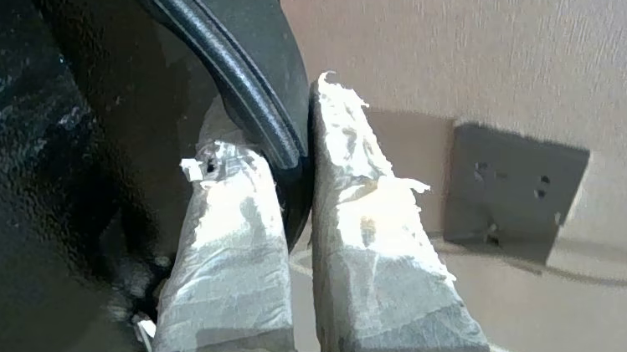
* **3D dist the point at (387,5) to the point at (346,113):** 28.1 centimetres.
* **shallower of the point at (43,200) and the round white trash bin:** No round white trash bin in this image.
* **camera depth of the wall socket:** 46.2 centimetres.
